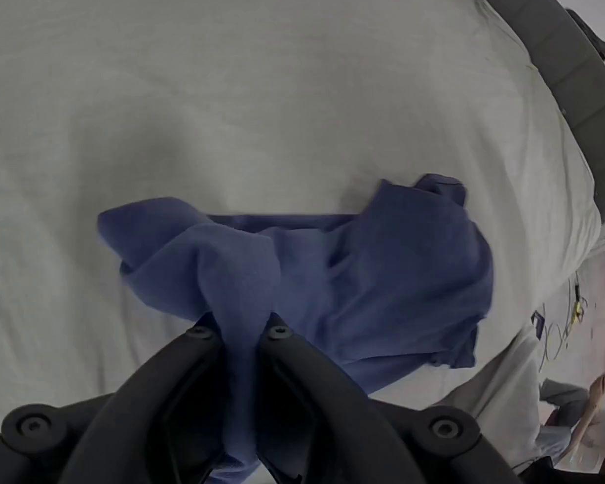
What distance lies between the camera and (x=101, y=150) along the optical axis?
19.4 centimetres

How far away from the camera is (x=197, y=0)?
260 millimetres

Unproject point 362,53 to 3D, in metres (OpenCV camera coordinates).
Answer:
(0.100, -0.263, 0.339)

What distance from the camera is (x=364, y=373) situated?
0.797 feet

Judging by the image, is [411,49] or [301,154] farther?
[411,49]

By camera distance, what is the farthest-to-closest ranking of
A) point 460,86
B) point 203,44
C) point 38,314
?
point 460,86
point 203,44
point 38,314

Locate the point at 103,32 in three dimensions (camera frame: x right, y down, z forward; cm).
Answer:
(-22.7, -24.4, 20.4)

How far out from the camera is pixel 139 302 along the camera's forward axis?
191mm

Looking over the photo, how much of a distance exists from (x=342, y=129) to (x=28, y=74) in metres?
0.37

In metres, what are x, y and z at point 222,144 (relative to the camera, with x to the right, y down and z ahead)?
(-0.072, -0.090, 0.239)

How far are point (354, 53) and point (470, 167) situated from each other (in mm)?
242

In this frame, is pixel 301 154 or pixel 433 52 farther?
pixel 433 52

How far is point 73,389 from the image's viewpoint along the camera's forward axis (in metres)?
0.16

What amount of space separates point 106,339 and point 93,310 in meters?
0.03

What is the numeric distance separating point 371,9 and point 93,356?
0.64m

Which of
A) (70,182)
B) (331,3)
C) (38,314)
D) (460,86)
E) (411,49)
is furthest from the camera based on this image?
(460,86)

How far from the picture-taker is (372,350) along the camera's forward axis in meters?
0.23

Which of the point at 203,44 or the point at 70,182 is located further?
the point at 203,44

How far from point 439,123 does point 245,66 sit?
0.29 metres

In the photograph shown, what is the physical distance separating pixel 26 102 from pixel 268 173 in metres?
0.27

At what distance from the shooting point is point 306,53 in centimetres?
30.0

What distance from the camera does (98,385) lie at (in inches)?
6.56

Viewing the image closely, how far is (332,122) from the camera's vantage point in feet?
0.95
